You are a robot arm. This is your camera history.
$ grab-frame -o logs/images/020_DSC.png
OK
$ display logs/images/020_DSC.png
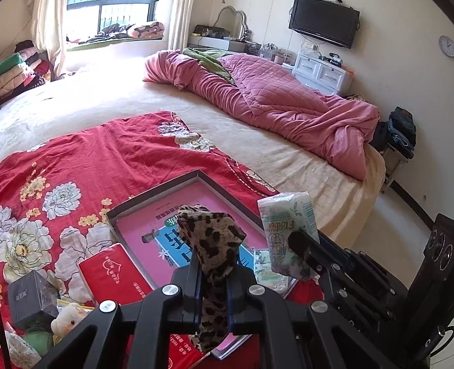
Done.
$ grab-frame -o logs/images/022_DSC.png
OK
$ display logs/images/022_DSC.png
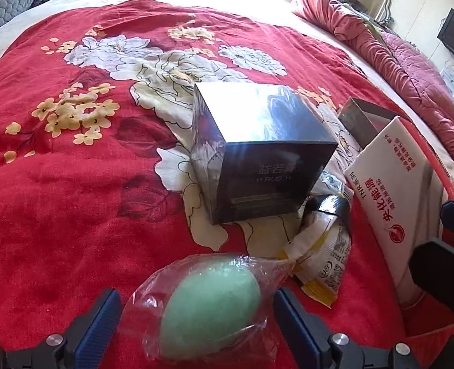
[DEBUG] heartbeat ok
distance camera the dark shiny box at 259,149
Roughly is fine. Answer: Depth: 0.12 m.
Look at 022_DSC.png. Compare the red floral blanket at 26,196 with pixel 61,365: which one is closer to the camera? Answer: It looks like pixel 61,365 is nearer.
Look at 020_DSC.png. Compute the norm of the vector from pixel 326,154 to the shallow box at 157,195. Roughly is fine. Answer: Looks like 0.58 m.
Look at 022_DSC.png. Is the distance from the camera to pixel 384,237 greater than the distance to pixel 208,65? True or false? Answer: False.
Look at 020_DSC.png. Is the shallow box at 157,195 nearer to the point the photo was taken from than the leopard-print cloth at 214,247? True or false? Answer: False.
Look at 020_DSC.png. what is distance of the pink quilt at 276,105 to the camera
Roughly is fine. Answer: I'd say 0.75 m.
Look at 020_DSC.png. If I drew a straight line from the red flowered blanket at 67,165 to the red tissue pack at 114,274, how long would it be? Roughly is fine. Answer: Best guess: 0.41 m.
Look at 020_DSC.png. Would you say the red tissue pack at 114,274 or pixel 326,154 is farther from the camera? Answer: It's pixel 326,154.
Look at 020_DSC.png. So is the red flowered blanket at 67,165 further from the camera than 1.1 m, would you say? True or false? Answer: False.
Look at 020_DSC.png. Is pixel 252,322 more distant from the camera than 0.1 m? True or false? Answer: False.
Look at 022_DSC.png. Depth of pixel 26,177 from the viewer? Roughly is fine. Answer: Close to 0.13 m.
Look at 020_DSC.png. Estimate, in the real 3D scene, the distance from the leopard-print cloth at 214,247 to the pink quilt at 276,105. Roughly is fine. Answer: The distance is about 0.77 m.
